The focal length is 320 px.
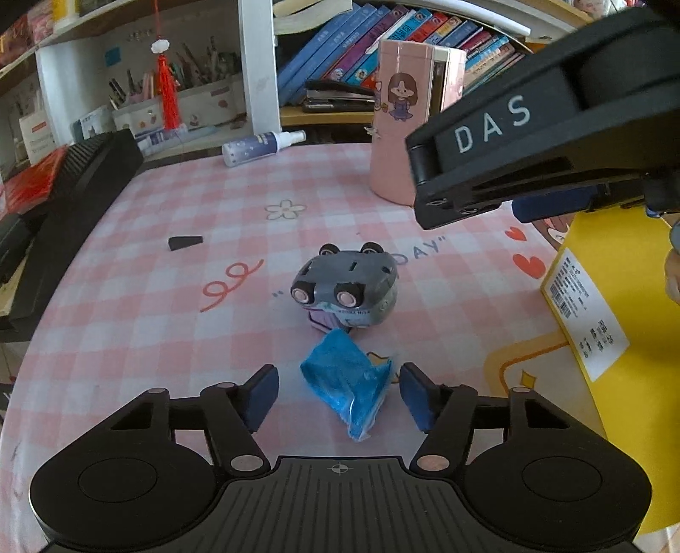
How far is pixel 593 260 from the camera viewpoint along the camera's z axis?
0.162m

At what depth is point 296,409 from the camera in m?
0.163

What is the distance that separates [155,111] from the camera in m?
0.462

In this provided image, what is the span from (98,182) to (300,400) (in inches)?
15.18

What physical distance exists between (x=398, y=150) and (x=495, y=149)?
0.242 meters

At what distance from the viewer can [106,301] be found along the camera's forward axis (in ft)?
0.702

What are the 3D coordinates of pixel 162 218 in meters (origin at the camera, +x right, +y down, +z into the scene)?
(-0.193, -0.082, 0.298)

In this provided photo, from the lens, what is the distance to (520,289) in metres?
0.228

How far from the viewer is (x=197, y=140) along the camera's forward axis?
0.471m

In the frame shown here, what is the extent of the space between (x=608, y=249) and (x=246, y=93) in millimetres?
463

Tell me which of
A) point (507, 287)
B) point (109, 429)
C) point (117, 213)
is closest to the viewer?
point (109, 429)

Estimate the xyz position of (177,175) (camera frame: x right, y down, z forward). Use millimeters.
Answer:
(-227, -163, 375)

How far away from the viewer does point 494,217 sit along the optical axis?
11.91 inches

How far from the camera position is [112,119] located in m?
0.472

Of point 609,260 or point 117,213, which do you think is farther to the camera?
point 117,213

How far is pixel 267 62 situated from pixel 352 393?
0.414m

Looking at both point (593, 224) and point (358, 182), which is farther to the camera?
point (358, 182)

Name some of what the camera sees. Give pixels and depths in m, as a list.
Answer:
- blue packet (347, 383): 0.153 m
- overturned toy car (347, 289): 0.165 m
- pink table (128, 306): 0.211 m
